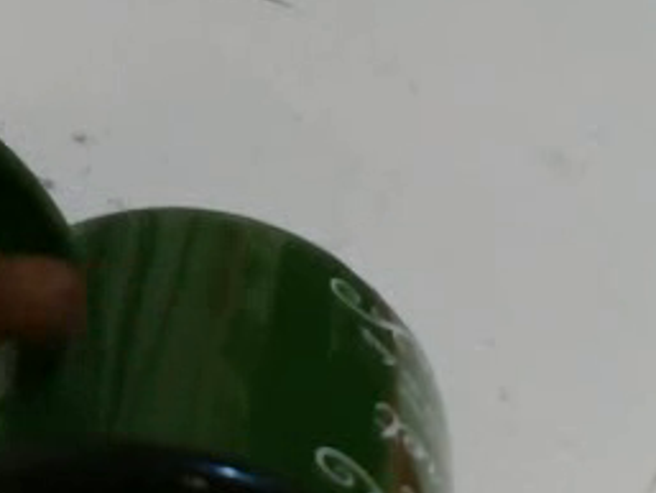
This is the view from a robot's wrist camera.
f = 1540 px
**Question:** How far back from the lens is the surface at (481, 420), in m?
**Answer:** 0.513m

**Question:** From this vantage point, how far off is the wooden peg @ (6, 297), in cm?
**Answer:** 17.2cm

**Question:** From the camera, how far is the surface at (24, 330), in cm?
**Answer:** 17.2cm

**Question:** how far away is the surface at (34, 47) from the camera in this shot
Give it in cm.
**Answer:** 58.2cm

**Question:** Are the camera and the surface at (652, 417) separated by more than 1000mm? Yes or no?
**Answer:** no

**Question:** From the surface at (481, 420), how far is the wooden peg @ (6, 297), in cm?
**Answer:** 35.5cm

